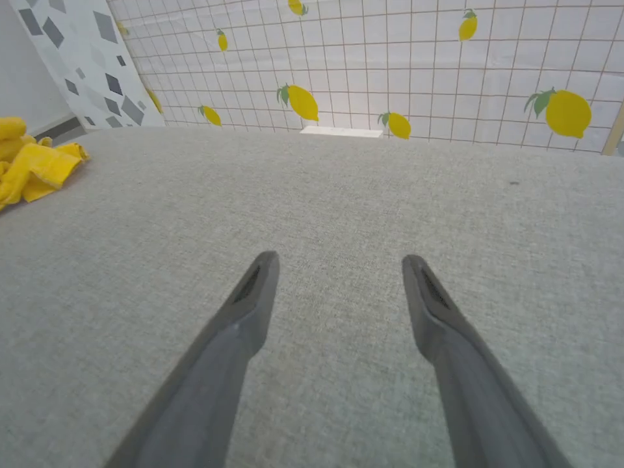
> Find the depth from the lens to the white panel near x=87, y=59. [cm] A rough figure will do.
111
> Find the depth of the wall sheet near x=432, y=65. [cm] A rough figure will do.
65
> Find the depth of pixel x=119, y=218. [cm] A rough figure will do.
22
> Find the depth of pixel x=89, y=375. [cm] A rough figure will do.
13
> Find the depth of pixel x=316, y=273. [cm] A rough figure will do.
15
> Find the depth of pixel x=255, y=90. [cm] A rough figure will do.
90
